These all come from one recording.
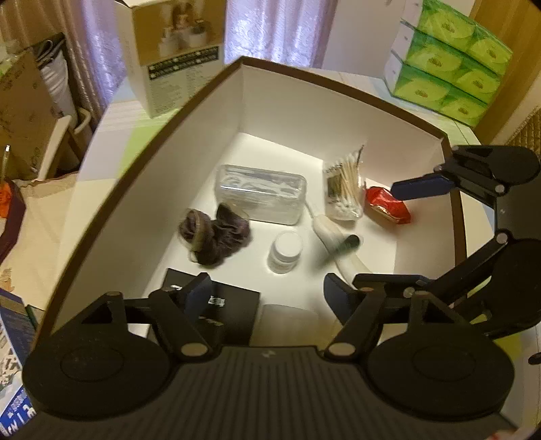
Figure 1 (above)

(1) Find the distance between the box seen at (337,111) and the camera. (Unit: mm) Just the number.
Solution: 258
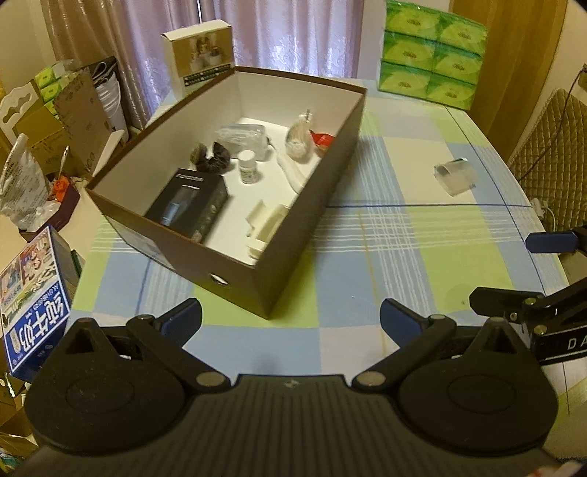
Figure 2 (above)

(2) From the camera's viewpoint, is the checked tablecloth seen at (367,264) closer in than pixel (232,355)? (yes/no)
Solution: no
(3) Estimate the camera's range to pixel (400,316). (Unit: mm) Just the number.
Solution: 112
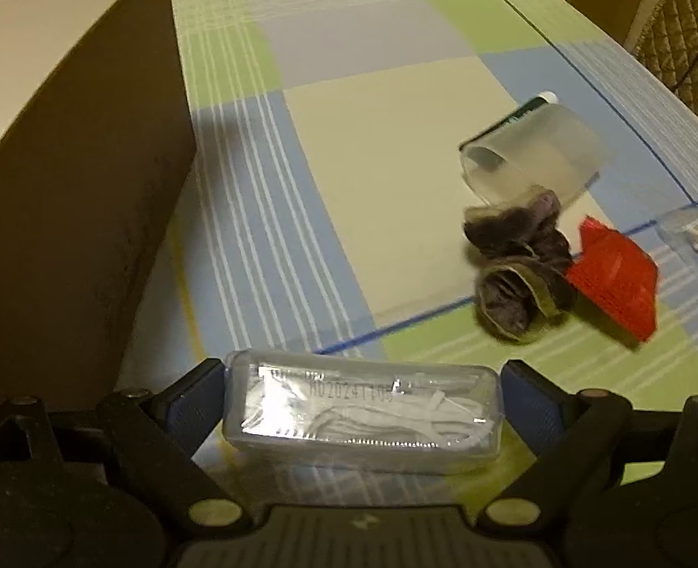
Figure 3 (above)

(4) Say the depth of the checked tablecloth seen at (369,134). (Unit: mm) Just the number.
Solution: 285
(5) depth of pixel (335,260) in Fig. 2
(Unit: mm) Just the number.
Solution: 338
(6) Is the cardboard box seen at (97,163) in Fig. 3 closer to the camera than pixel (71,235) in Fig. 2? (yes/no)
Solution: yes
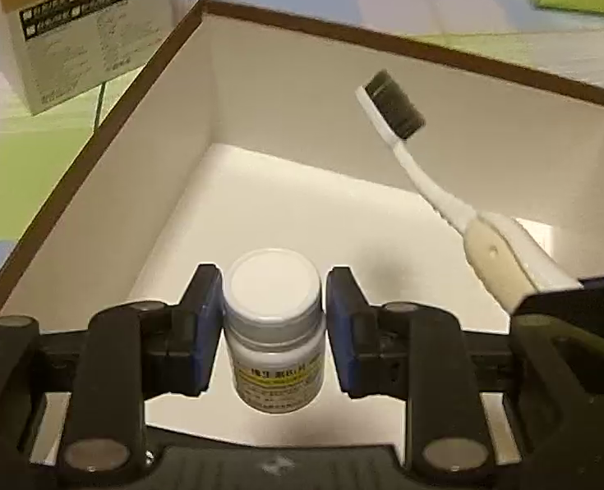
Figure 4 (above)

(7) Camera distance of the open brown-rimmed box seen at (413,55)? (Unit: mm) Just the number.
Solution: 317
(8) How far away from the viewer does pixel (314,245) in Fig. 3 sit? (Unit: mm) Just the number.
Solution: 243
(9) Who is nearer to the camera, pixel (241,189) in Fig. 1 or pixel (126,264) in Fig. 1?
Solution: pixel (126,264) in Fig. 1
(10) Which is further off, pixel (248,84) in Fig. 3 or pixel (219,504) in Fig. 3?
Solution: pixel (248,84) in Fig. 3
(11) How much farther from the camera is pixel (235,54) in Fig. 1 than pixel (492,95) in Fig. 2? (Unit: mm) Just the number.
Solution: 495
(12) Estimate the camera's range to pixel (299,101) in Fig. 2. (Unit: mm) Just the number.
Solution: 443
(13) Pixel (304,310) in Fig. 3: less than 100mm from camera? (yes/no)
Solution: no
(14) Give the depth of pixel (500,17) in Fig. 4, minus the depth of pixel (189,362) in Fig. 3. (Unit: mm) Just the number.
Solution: 327
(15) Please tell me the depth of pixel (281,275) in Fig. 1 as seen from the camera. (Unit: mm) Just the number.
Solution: 248
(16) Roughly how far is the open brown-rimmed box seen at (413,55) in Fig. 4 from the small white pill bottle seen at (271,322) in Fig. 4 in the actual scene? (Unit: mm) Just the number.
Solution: 230
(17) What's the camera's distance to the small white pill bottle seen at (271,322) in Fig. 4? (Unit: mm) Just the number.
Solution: 132
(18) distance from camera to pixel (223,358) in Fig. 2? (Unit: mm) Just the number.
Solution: 264
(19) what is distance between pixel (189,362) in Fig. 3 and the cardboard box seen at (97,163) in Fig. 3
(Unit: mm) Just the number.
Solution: 91
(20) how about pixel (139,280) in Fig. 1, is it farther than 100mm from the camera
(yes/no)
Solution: yes
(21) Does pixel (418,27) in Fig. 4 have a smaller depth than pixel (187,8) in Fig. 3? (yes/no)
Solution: no
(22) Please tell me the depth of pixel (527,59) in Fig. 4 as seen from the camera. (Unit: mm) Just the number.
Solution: 498
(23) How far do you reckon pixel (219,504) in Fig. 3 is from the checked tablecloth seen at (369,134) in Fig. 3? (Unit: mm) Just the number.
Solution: 251
